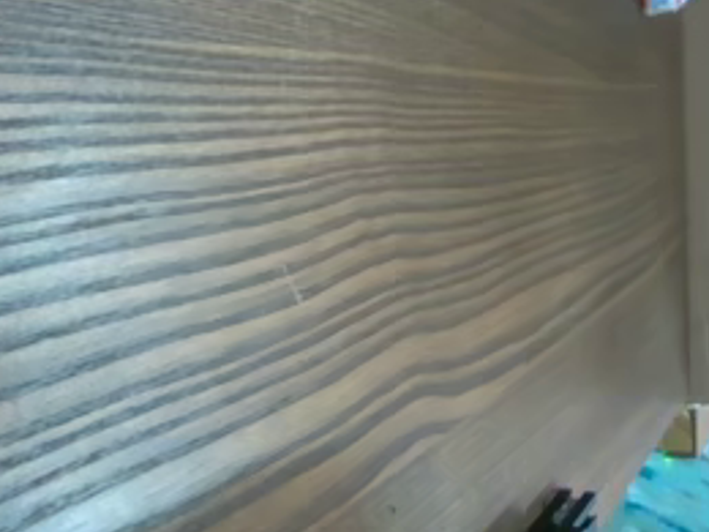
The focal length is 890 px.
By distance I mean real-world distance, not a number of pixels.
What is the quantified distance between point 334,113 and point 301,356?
0.08 metres

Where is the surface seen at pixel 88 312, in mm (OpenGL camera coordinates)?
(-61, -11, -199)

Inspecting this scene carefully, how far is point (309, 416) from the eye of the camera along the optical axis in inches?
10.85

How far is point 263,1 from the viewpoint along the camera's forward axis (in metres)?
0.26

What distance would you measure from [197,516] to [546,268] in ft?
0.94

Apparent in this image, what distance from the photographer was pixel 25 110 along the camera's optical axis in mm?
185

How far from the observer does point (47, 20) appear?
191 millimetres

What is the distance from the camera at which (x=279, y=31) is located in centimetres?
26.6

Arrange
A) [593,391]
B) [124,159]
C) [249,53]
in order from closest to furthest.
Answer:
1. [124,159]
2. [249,53]
3. [593,391]

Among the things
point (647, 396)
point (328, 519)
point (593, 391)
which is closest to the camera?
point (328, 519)

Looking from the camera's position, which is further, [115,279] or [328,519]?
[328,519]

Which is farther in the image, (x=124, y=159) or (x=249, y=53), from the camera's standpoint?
(x=249, y=53)

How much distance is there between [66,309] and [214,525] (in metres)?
0.08

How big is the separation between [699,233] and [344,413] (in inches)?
22.90

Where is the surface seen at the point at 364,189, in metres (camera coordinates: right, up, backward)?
(0.003, 0.026, -0.307)

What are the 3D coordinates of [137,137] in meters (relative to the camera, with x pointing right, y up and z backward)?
(-0.053, 0.031, -0.213)

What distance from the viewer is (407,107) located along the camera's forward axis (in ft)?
1.10

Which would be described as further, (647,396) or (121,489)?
(647,396)

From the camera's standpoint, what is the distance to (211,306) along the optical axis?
0.774 ft

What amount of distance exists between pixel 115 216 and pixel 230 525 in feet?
0.30

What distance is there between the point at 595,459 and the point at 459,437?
0.21 m

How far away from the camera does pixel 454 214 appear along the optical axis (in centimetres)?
36.9

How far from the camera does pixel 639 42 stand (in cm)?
64.1
